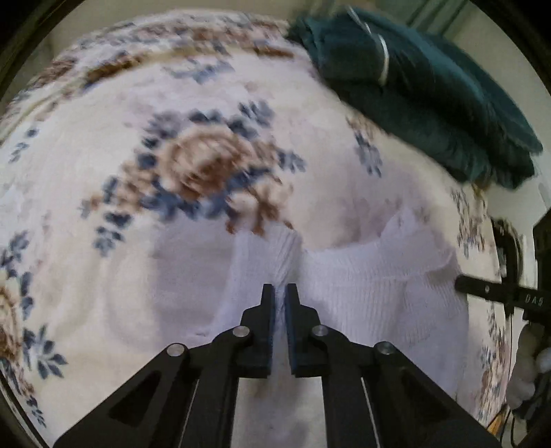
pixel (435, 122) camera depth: 314 millimeters
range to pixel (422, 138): 344 millimeters
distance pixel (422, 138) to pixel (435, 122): 53 millimeters
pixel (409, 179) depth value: 310 millimeters
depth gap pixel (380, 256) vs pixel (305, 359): 124 millimeters
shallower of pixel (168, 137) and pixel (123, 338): pixel (123, 338)
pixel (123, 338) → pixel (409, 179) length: 438 millimeters
